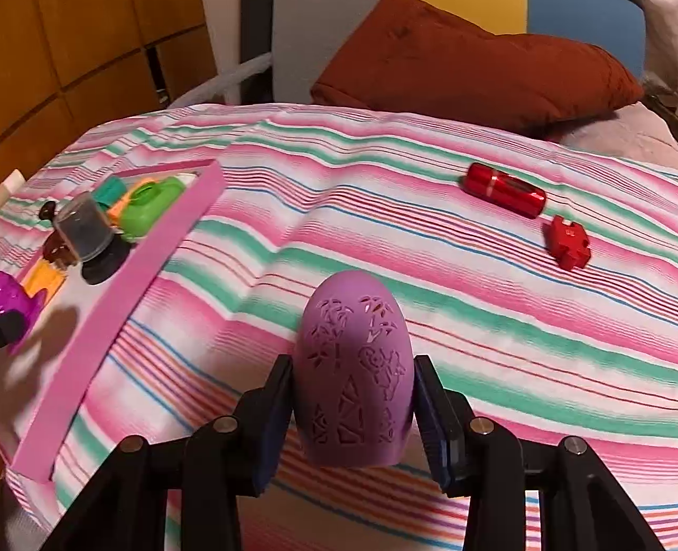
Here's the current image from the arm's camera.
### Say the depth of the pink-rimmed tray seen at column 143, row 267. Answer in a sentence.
The distance between the lens and the pink-rimmed tray seen at column 143, row 267 is 200 mm.

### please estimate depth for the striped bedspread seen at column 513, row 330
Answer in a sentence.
Relative to the camera, the striped bedspread seen at column 513, row 330 sits at a depth of 169 mm.

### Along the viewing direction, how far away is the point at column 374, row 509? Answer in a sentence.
The distance from the camera to the point at column 374, row 509 is 114 mm.

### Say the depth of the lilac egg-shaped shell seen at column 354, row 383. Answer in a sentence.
The distance from the camera to the lilac egg-shaped shell seen at column 354, row 383 is 97 mm.

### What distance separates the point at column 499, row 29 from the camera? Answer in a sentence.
The point at column 499, row 29 lies at roughly 575 mm from the camera.

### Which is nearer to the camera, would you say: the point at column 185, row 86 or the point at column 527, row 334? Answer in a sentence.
Of the point at column 527, row 334 and the point at column 185, row 86, the one nearer the lens is the point at column 527, row 334.

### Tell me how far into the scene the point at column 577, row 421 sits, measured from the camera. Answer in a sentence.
From the look of it, the point at column 577, row 421 is 126 mm from the camera.

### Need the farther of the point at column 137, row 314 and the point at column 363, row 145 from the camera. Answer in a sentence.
Between the point at column 137, row 314 and the point at column 363, row 145, the greater distance from the camera belongs to the point at column 363, row 145.

